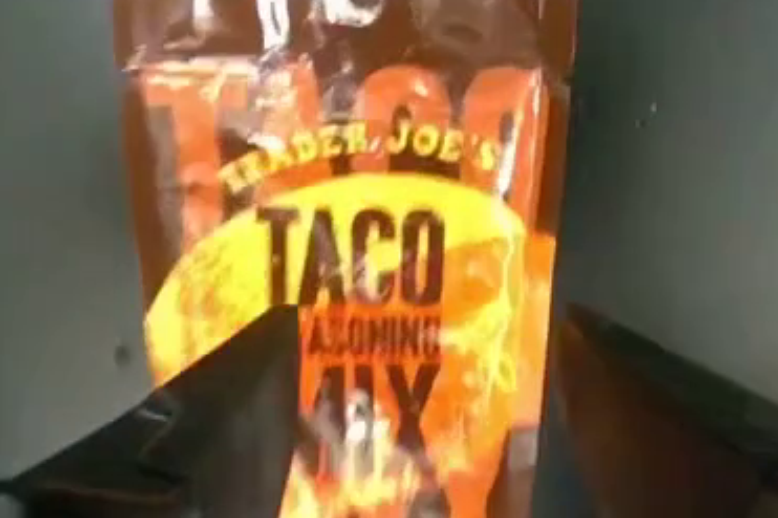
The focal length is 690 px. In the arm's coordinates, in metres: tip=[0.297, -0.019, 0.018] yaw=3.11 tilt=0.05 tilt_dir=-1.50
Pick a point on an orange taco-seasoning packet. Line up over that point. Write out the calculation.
Orange taco-seasoning packet: pixel (349, 250)
Going straight down, the gripper lands at: (438, 324)
Offset right in the picture ≈ -0.014 m
Offset up in the picture ≈ 0.013 m
Picture right, in the arm's axes = (cos(yaw), sin(yaw)) = (cos(3.11), sin(3.11)) = (-1.000, 0.032)
Picture up, in the arm's axes = (-sin(yaw), cos(yaw)) = (-0.032, -1.000)
Move = offset right * picture right + offset up * picture up = -0.014 * (-1.000, 0.032) + 0.013 * (-0.032, -1.000) = (0.014, -0.013) m
Target = tip + move = (0.297, -0.019) + (0.014, -0.013) = (0.311, -0.032) m
Distance to move = sqrt(0.014^2 + (-0.013)^2) = 0.019 m
Lined up before moving (within 0.02 m)? 0.019 < 0.02, so yes
